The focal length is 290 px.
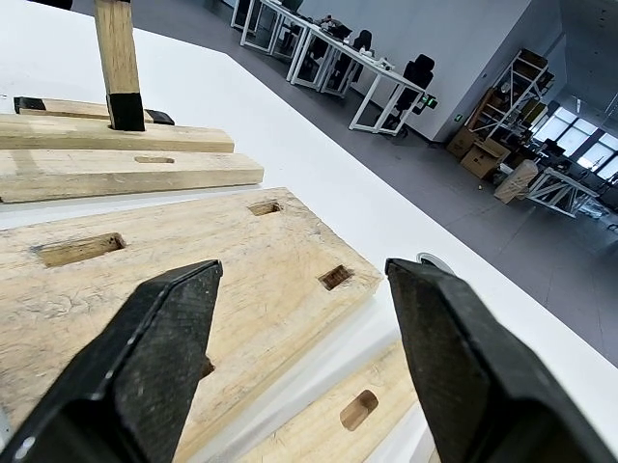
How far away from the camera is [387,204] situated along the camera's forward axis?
0.439 m

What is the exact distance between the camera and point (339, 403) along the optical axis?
15.5 centimetres

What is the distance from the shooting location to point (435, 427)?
7.0 centimetres

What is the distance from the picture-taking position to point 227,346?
0.498ft

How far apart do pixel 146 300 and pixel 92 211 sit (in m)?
0.186

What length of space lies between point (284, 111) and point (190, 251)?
46.1 centimetres

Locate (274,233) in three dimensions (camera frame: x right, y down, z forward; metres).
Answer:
(-0.025, -0.013, 0.234)

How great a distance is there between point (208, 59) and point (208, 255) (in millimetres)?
586

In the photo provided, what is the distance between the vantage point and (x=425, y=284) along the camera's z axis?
0.239 ft

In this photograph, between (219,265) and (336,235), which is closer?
(219,265)

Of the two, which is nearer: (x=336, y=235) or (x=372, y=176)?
(x=336, y=235)

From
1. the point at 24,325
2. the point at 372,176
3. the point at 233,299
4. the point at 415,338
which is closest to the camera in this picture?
the point at 415,338

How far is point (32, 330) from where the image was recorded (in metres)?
0.123

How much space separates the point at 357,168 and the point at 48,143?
15.88 inches

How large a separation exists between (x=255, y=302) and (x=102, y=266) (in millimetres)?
84

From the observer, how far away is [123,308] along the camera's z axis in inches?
2.57

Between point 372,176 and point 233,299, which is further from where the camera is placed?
point 372,176

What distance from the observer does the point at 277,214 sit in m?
0.255

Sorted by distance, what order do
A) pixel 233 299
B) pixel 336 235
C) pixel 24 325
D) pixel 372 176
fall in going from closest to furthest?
pixel 24 325
pixel 233 299
pixel 336 235
pixel 372 176

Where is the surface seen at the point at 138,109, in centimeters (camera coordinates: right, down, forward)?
(-14.5, -12.3, 25.6)

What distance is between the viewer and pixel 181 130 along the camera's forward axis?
0.996 ft

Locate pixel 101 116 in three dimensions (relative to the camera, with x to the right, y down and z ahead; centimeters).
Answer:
(-19.0, -12.5, 27.3)

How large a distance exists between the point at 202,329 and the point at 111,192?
19.1cm
